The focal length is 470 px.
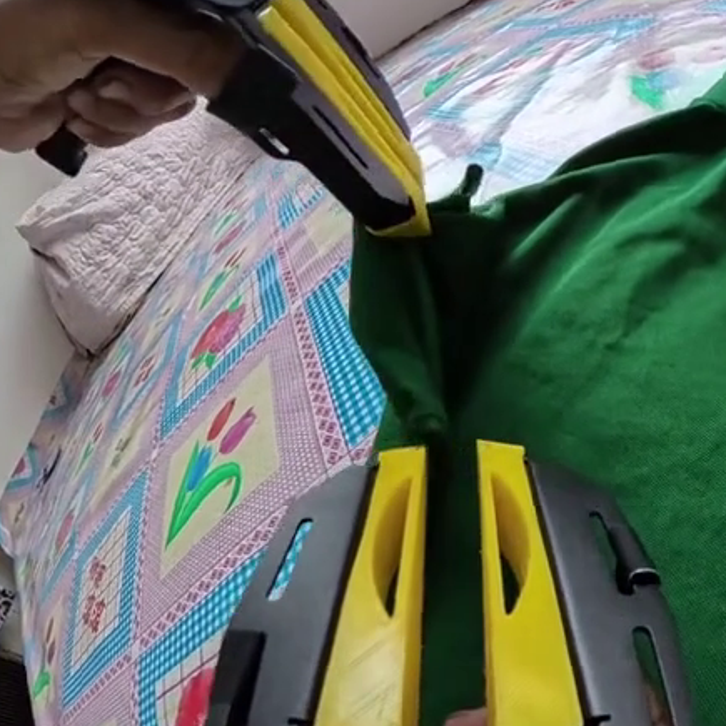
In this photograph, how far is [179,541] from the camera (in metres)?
0.464

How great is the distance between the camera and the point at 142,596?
0.467 m

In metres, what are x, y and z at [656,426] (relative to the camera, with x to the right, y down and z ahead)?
(0.128, 0.024, 0.177)

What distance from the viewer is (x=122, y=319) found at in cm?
201.6

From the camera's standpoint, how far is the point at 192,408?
0.676m

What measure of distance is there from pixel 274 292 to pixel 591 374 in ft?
1.841

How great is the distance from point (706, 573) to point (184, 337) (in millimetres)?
1008

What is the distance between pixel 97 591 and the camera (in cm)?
59.4

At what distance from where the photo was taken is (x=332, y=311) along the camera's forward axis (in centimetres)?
52.1

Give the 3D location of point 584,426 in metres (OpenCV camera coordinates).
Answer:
(0.104, 0.027, 0.202)

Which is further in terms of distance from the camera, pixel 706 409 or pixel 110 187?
pixel 110 187

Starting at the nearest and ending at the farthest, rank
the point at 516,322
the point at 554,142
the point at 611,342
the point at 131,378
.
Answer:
the point at 611,342
the point at 516,322
the point at 554,142
the point at 131,378

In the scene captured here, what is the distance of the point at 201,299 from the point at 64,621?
28.56 inches

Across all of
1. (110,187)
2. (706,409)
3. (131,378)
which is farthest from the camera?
(110,187)

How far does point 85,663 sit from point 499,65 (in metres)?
1.123

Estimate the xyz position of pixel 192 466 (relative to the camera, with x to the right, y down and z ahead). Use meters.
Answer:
(-0.209, 0.116, 0.546)

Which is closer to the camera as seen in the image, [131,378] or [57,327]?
[131,378]

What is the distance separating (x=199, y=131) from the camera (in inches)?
88.34

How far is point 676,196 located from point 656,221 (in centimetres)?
3.0

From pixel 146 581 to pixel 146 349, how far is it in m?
0.949

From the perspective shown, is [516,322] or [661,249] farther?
[516,322]

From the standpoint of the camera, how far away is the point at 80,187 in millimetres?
1952

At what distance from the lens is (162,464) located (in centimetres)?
63.6
